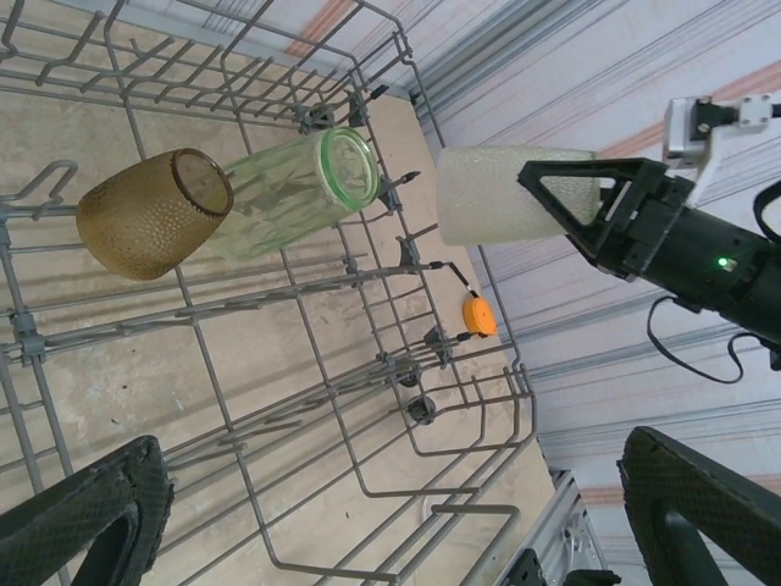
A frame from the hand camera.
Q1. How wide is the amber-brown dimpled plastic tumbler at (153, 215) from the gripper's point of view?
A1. Something like 2.6 inches.

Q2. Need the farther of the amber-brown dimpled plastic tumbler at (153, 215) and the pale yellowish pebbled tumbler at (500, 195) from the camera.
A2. Looks like the pale yellowish pebbled tumbler.

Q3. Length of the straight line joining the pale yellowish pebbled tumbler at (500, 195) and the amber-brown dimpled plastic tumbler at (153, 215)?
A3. It's about 9.2 inches.

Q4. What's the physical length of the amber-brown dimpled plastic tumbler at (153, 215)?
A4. Estimated 3.9 inches.

